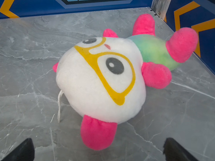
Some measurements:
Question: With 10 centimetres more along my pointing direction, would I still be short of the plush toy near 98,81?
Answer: No

